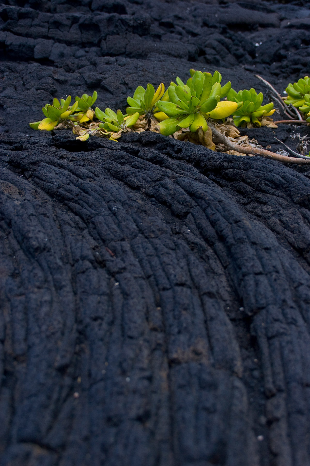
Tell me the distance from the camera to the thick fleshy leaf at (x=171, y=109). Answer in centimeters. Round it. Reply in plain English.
Estimated at 120 cm.
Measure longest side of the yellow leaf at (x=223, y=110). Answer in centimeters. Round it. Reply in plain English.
Roughly 10 cm.
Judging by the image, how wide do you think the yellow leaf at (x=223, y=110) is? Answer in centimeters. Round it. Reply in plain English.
Somewhere near 5 cm.
